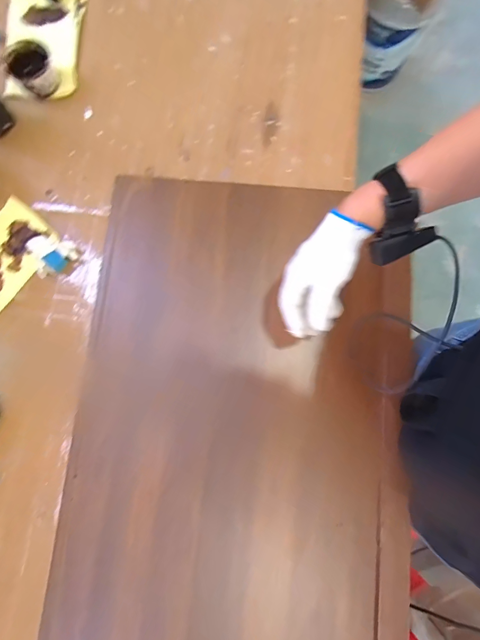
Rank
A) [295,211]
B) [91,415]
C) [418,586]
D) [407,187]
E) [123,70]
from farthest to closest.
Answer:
[418,586] → [123,70] → [295,211] → [91,415] → [407,187]

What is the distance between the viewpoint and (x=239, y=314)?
1.842ft

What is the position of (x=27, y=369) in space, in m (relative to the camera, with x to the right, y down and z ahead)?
(-0.343, 0.081, 0.556)

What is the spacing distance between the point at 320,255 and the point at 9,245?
53.6cm

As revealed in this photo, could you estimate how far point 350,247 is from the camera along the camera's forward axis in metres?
0.378

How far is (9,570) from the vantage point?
0.523m

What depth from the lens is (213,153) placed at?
62.0cm

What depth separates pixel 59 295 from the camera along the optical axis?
1.885 ft

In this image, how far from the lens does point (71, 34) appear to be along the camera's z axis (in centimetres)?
67.9

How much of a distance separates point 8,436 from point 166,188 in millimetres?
475

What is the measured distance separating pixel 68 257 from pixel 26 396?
0.770ft

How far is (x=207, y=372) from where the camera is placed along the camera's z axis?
571 mm

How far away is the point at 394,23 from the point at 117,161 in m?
1.440

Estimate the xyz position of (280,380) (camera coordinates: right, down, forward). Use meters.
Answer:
(0.066, 0.099, 0.564)

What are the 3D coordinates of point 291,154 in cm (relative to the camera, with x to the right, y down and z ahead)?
(9.3, -29.8, 61.9)

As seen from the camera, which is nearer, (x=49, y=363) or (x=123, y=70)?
(x=49, y=363)

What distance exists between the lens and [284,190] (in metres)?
0.595

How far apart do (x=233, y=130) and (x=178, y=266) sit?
281 millimetres

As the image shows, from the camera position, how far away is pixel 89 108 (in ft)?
2.101

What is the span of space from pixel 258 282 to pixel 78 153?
1.363ft

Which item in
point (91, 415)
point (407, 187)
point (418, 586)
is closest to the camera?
point (407, 187)

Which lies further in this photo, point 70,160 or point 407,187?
point 70,160

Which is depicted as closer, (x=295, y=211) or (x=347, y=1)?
(x=295, y=211)
